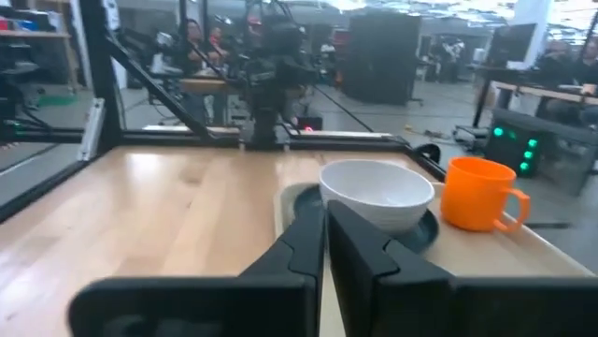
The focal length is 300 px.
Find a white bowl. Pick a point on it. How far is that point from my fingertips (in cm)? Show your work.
Where the fingertips would meet: at (327, 219), depth ≈ 10.9 cm
White bowl: at (376, 191), depth ≈ 45.7 cm
Forward = object depth − fingertip depth = 45.7 − 10.9 = 34.8 cm
Right of the fingertips ≈ 10.7 cm
Down from the fingertips ≈ 1.7 cm
Straight-line distance = √(forward² + right² + down²) = √(34.8² + 10.7² + 1.7²) = 36.4 cm
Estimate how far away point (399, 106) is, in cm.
465.2
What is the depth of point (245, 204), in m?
0.484
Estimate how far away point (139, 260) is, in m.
0.340
